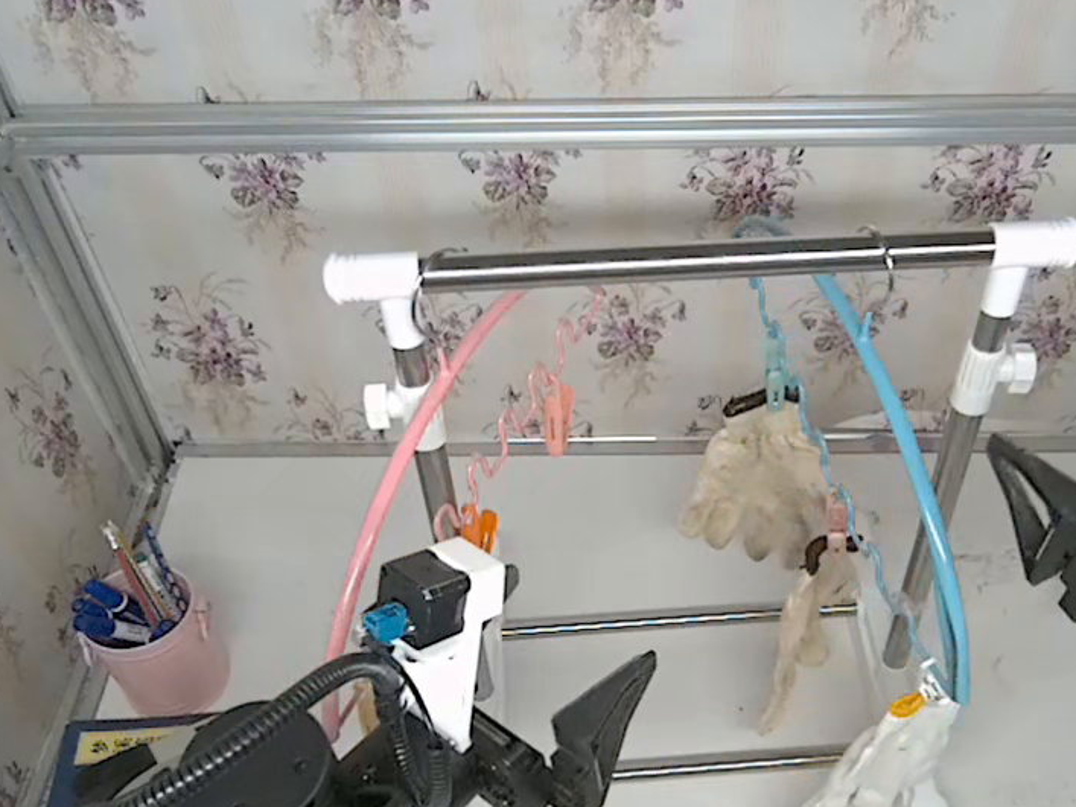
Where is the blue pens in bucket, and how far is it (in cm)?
(142, 603), 97.8 cm
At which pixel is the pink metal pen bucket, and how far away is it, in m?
(192, 646), 0.937 m
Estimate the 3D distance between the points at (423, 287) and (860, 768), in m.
0.449
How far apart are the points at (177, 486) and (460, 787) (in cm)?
84.2
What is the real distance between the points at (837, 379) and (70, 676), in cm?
85.6
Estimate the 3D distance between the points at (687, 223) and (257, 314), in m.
0.453
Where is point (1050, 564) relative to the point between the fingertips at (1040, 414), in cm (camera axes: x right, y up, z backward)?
-1.0, -8.1, 4.5
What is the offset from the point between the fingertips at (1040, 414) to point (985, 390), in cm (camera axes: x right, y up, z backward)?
0.7, 3.1, -12.4
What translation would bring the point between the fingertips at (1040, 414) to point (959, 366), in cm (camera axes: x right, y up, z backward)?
-1.0, 4.7, -12.4
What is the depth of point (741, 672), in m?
1.072
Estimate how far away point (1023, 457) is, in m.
0.571
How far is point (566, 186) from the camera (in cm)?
105.7
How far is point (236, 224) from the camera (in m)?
1.067
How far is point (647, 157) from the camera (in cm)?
104.1
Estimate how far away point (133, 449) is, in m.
1.227
